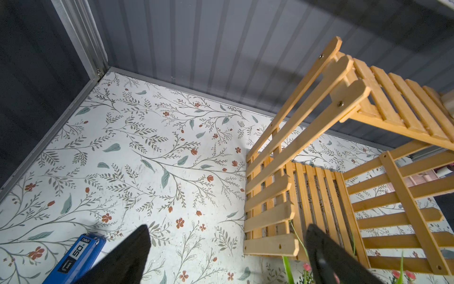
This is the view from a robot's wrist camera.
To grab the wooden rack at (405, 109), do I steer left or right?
Relative to the gripper, the wooden rack at (405, 109) is on the right.
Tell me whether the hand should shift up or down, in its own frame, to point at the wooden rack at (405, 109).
To aim directly at the wooden rack at (405, 109), the end effector must shift, in its own frame, up.
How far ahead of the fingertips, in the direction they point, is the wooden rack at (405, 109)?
The wooden rack at (405, 109) lies ahead of the gripper tips, along the gripper axis, by 4.1 in.
